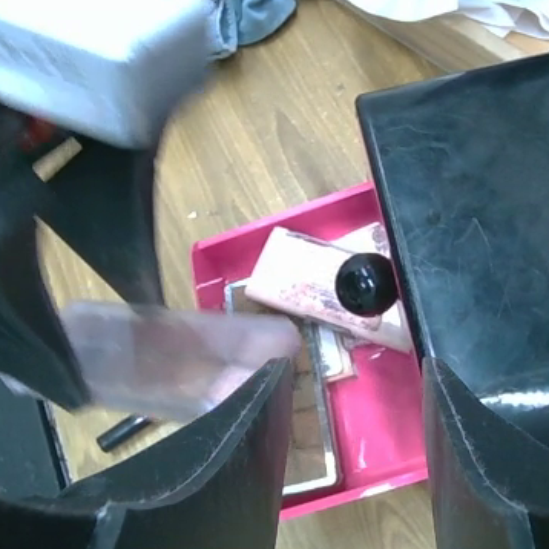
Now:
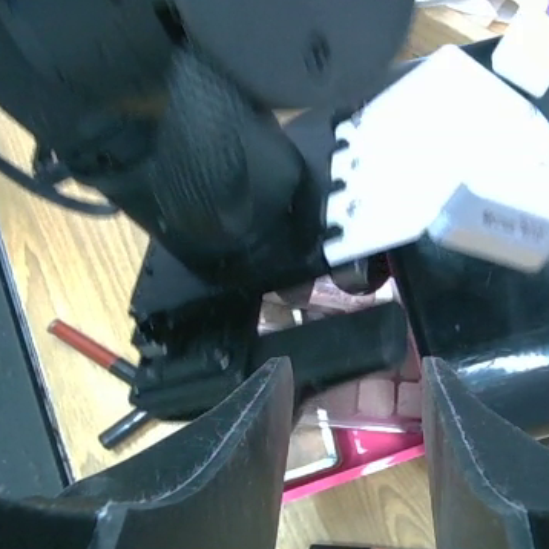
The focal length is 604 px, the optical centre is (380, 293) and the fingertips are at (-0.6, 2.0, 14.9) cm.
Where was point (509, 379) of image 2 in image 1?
[515, 416]
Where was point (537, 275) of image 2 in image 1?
[548, 312]
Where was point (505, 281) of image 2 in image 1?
[515, 316]
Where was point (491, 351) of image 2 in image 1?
[498, 388]
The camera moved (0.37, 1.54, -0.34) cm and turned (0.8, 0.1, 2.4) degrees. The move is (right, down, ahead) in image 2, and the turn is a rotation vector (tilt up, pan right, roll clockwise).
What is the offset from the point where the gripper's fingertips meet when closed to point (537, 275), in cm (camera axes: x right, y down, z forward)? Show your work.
Match in image 1: (548, 312)
Lens distortion: small
With the camera's turn undone = (548, 312) rotated by (-0.8, -0.1, -2.4) degrees = (548, 313)
Disparity in y = 313 - 275 = 38 px
Pixels from centre = 313 - 293 = 20 px
Depth = (focal length * move down - pixels from centre * move ahead) / disparity = (604 * 1.54 - 20 * (-0.34)) / 38 = (930.16 - (-6.8)) / 38 = 936.96 / 38 = 24.7 cm
Right of the camera = (x - centre x) * depth / focal length = (537 - 380) * 24.7 / 604 = 6.4 cm
Down from the camera = (y - centre y) * depth / focal length = (275 - 293) * 24.7 / 604 = -0.7 cm
From the fingertips = (right, down, depth) - fingertips = (6.4, -0.7, 24.7) - (-0.6, 2.0, 14.9) = (7.0, -2.7, 9.8) cm
If I closed now, would that point be between the fingertips? no
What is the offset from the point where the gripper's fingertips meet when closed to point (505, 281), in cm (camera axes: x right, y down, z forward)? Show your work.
Match in image 1: (515, 316)
Lens distortion: small
With the camera's turn undone = (515, 316) rotated by (-0.8, -0.1, -2.4) degrees = (515, 319)
Disparity in y = 319 - 281 = 38 px
Pixels from centre = 319 - 293 = 26 px
Depth = (focal length * move down - pixels from centre * move ahead) / disparity = (604 * 1.54 - 26 * (-0.34)) / 38 = (930.16 - (-8.84)) / 38 = 939 / 38 = 24.7 cm
Right of the camera = (x - centre x) * depth / focal length = (505 - 380) * 24.7 / 604 = 5.1 cm
Down from the camera = (y - centre y) * depth / focal length = (281 - 293) * 24.7 / 604 = -0.5 cm
From the fingertips = (right, down, depth) - fingertips = (5.1, -0.5, 24.7) - (-0.6, 2.0, 14.9) = (5.7, -2.5, 9.8) cm
If I closed now, would that point be between the fingertips? no
